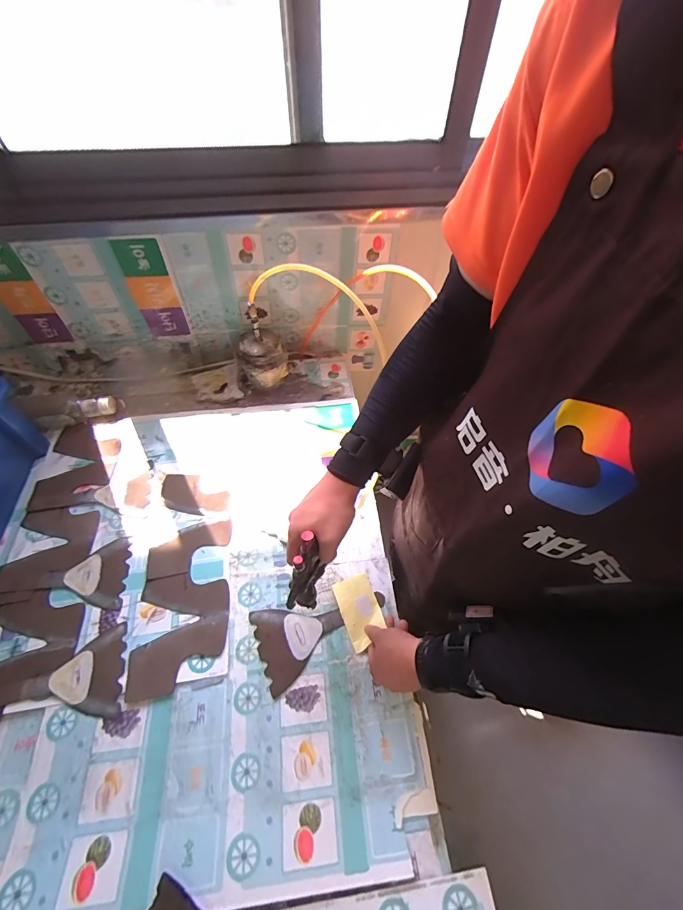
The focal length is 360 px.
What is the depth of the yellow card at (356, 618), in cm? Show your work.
Endpoints: (339, 581), (366, 650)
Physical size ≈ 12.2 cm
Size in the image = sqrt((366 - 339)^2 + (650 - 581)^2) = 74 px
Depth = focal length * physical size / size in the image = 360 * 12.2 / 74 = 59.4 cm
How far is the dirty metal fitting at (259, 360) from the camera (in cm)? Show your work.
Endpoints: (262, 329), (262, 391)
Physical size ≈ 13.8 cm
Size in the image = 391 - 329 = 62 px
Depth = focal length * physical size / size in the image = 360 * 13.8 / 62 = 80.1 cm
